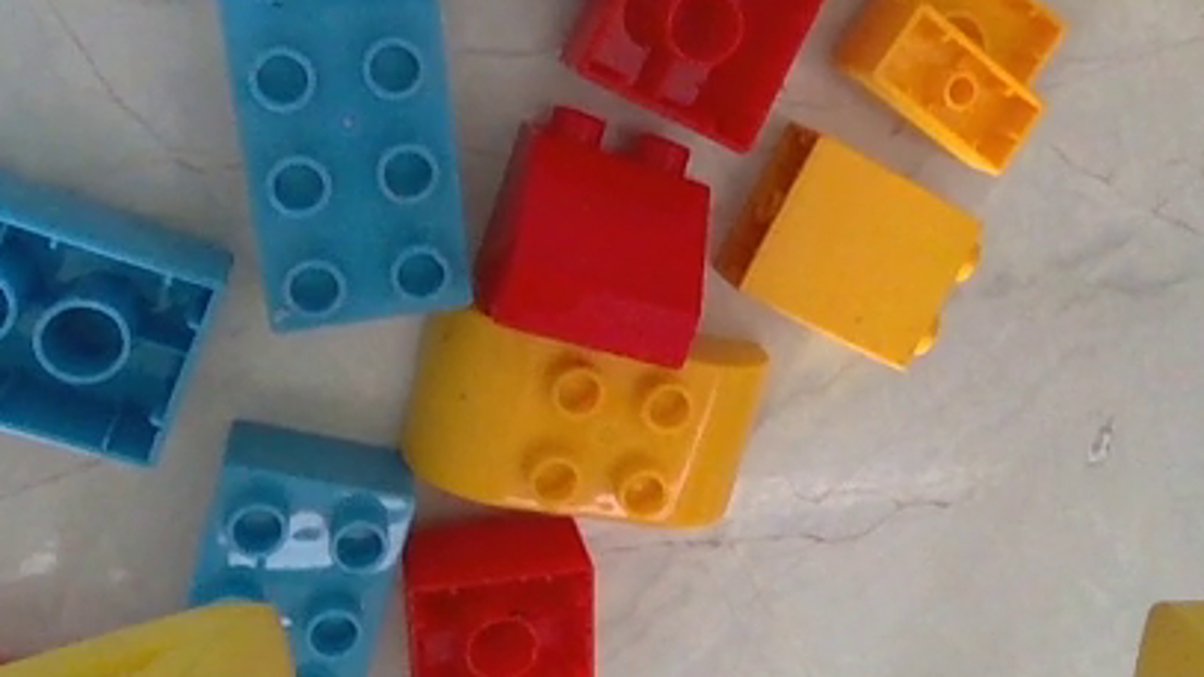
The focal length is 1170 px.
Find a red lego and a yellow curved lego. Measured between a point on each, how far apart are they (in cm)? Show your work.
Red lego: at (504, 666), depth ≈ 20.1 cm
Yellow curved lego: at (581, 424), depth ≈ 19.8 cm
Gap in the image plane ≈ 4.5 cm
Depth gap = 20.1 - 19.8 = 0.3 cm
Total distance = sqrt(gap in the image plane^2 + depth gap^2) = sqrt(4.5^2 + 0.3^2) = 4.5 cm
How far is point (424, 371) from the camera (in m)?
0.20
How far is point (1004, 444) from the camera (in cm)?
24.8
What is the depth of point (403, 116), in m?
0.18
